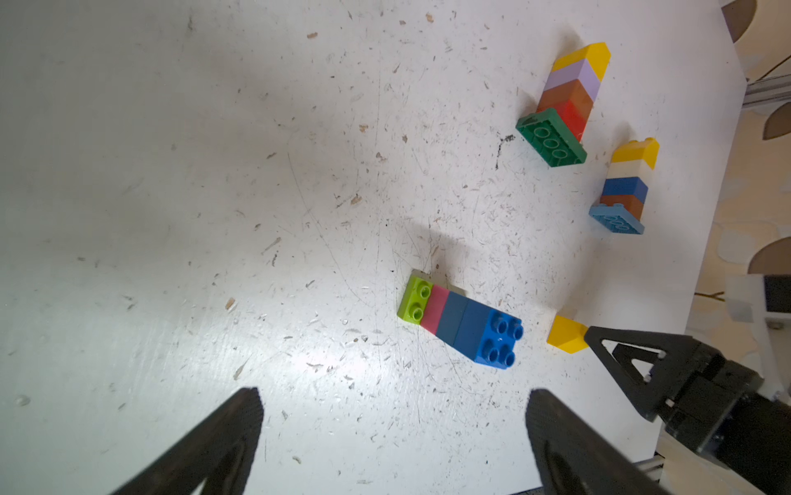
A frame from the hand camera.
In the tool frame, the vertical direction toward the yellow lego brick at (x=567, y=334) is down.
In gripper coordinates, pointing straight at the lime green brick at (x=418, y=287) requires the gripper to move down.
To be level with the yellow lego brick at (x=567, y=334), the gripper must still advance 16.3 cm.
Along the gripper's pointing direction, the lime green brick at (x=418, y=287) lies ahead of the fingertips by 10.7 cm.
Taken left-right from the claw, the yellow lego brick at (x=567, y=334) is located 18.6 cm right.
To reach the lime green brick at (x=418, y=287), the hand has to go right.
